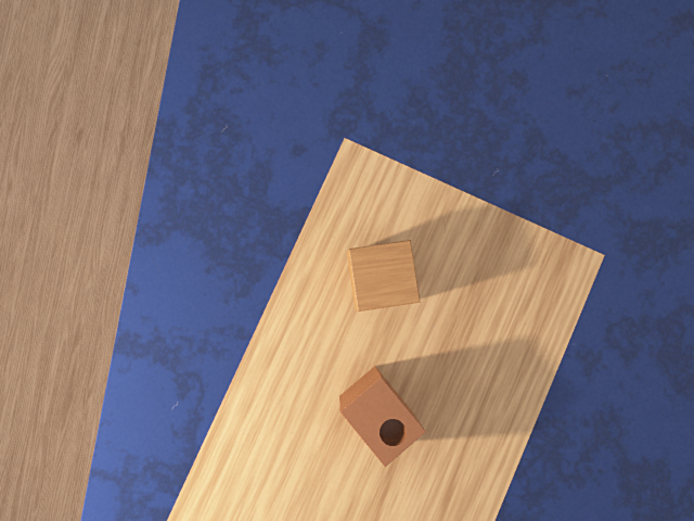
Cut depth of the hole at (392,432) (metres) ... 0.028
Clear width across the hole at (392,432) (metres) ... 0.024
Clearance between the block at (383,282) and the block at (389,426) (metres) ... 0.060
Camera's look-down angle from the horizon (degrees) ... 86
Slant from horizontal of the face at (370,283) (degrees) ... 0
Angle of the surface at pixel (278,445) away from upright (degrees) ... 90
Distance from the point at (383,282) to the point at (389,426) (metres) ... 0.136
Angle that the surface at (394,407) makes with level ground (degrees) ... 0
